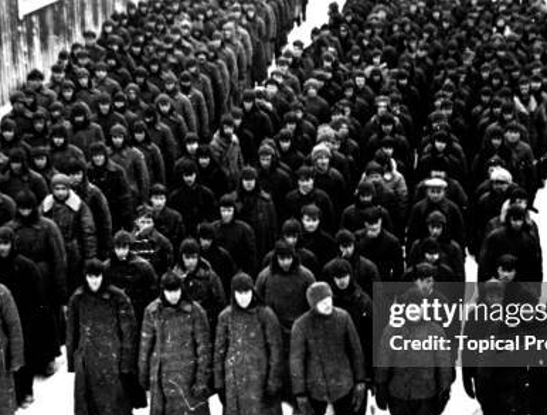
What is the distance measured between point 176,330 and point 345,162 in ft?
11.9

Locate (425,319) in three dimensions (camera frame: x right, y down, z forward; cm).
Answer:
(99, 73, 640)

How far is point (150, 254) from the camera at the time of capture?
790 centimetres

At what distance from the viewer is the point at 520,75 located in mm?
12316

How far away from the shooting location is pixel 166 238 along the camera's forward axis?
26.4 feet

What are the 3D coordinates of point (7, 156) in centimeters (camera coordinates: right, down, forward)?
(-248, -48, 925)

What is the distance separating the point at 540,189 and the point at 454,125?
2.02m

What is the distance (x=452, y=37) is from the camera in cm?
1522

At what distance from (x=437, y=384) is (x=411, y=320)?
47cm

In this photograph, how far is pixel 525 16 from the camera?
17295mm

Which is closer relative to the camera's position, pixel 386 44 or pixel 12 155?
pixel 12 155

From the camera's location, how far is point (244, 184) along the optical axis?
8666mm

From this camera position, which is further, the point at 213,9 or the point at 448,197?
the point at 213,9

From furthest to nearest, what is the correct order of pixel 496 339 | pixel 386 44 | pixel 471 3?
pixel 471 3 > pixel 386 44 > pixel 496 339

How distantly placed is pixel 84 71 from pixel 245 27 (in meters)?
5.97

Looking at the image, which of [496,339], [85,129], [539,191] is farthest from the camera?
[539,191]

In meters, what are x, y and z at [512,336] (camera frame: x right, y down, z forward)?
(1.62, 0.88, 6.65)

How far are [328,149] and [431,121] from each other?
202cm

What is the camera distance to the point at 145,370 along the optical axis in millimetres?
6809

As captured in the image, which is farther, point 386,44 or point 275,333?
point 386,44

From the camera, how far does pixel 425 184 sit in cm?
869

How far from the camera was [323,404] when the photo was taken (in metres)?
6.87

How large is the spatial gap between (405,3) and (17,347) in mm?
13210
